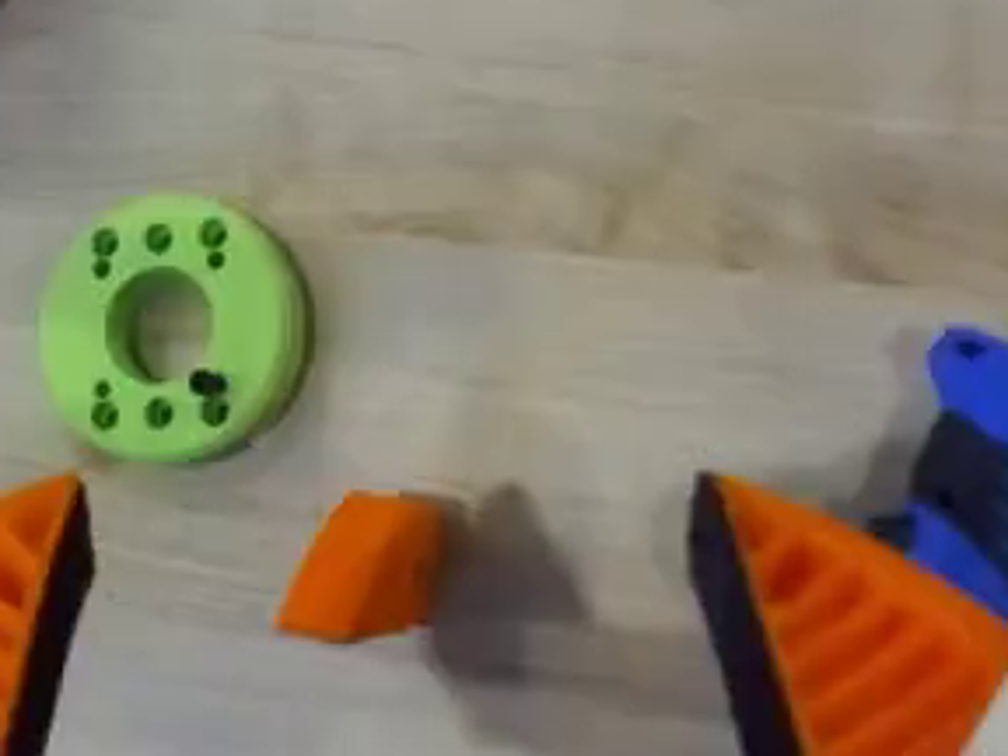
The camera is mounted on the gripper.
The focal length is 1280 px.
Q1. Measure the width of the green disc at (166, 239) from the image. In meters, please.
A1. 0.09 m, roughly.

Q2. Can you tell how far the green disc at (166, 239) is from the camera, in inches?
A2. Roughly 17 in from the viewpoint.

